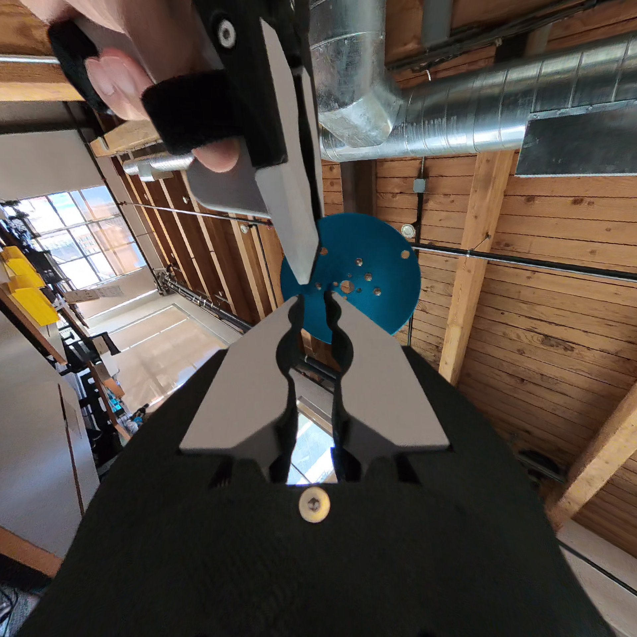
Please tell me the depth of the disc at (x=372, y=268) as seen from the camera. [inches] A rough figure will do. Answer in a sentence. Relative to the camera, the disc at (x=372, y=268) sits at a depth of 6 inches.
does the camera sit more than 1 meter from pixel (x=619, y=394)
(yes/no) Yes
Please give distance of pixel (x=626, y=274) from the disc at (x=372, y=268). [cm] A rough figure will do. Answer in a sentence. Pixel (x=626, y=274) and the disc at (x=372, y=268) sit about 181 centimeters from each other.
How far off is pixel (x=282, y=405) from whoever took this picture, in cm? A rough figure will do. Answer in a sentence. The distance between the lens and pixel (x=282, y=405) is 7 centimeters.
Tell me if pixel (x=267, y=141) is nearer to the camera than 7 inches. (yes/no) Yes
